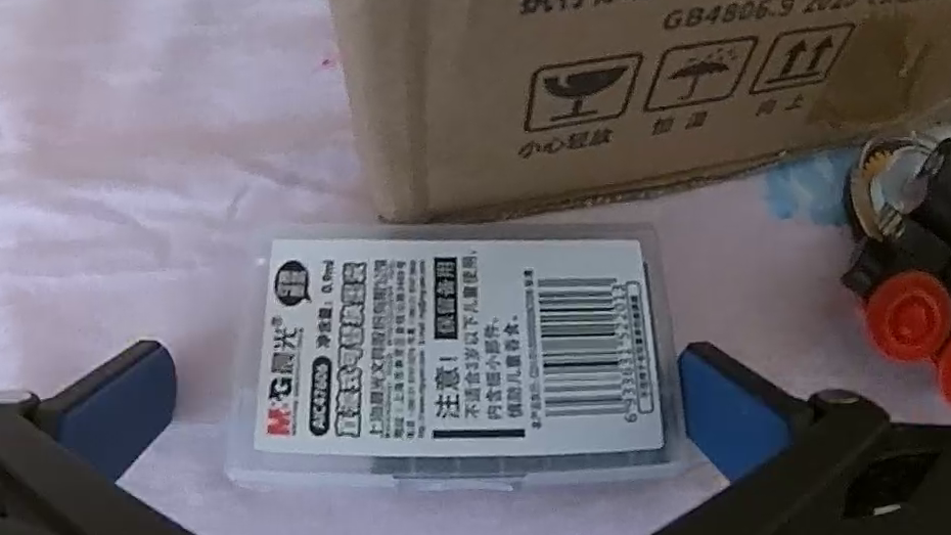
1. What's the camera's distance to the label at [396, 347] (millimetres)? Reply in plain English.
The label at [396, 347] is at a depth of 144 millimetres.
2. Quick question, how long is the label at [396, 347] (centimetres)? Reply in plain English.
Based on the photo, the length of the label at [396, 347] is estimated at 7.7 centimetres.
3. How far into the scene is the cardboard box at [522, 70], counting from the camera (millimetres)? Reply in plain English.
Seen from the camera, the cardboard box at [522, 70] lies at a depth of 123 millimetres.
